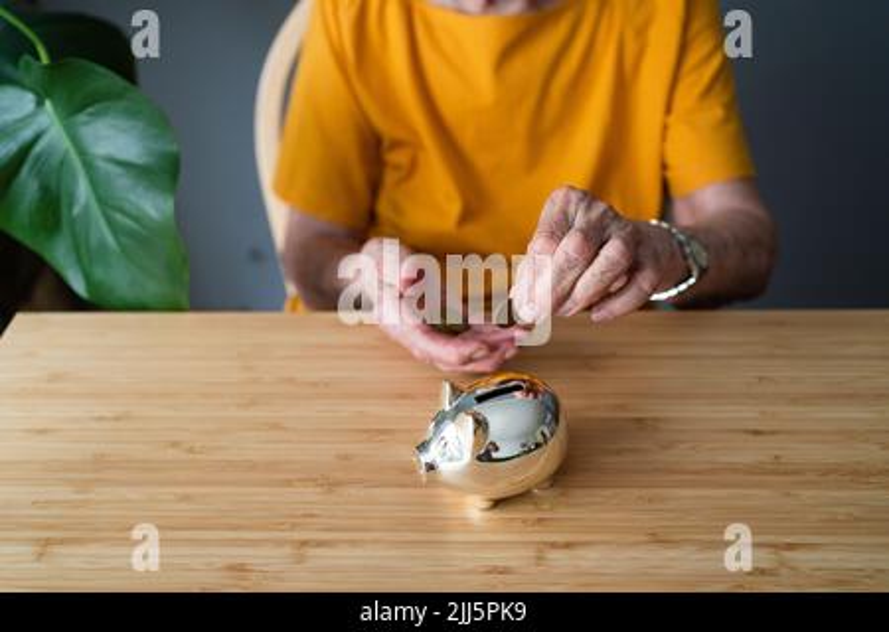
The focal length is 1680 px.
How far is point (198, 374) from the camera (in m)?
1.226
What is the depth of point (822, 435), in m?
1.138
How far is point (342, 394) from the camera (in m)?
1.196
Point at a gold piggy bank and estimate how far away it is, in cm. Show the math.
Pixel: (494, 437)
Edge pixels: (417, 463), (562, 415)
Size in pixels = √((562 − 417)² + (463 − 415)²) = 153 px
Physical size ≈ 9.5 cm
Distance from the camera = focal length × physical size / size in pixels = 1680 × 9.5 / 153 = 104.3 cm
